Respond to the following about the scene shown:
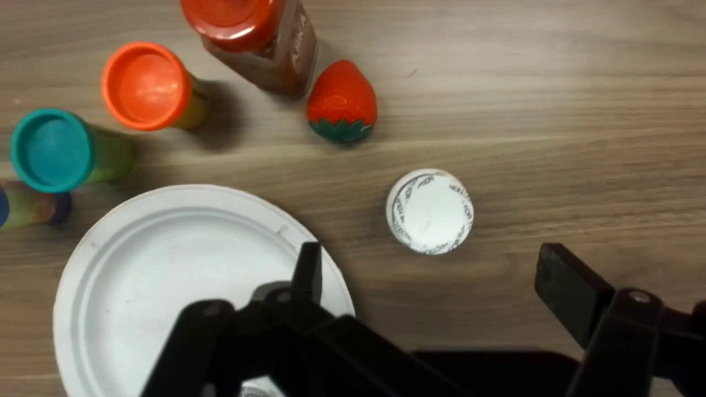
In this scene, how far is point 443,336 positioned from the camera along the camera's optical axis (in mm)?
290

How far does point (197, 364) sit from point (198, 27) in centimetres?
14.9

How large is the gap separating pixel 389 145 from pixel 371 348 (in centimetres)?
20.9

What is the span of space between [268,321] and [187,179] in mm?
216

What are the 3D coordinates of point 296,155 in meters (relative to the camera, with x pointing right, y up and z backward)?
(-0.042, 0.033, -0.288)

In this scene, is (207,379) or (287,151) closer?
(207,379)

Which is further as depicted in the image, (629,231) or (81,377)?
(81,377)

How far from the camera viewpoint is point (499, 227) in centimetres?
28.1

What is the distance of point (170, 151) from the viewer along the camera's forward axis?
0.29 m

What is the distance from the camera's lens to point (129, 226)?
0.28m

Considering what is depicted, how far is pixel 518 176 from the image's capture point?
0.912 feet

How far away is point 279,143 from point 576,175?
0.21 m

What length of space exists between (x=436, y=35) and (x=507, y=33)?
1.86 inches

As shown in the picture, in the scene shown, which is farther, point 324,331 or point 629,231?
point 629,231

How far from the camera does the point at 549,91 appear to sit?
27.3 centimetres

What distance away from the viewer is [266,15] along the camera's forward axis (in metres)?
0.18

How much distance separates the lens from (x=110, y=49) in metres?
0.29

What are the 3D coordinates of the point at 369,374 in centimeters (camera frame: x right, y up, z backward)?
(0.3, -3.4, -8.0)

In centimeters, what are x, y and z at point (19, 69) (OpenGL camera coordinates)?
(-24.7, 9.7, -29.8)

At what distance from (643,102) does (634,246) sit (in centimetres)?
9.6

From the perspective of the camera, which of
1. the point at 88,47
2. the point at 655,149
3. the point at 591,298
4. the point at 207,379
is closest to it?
the point at 207,379

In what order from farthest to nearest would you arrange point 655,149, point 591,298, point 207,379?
point 655,149, point 591,298, point 207,379

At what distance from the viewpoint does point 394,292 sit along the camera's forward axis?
0.951ft
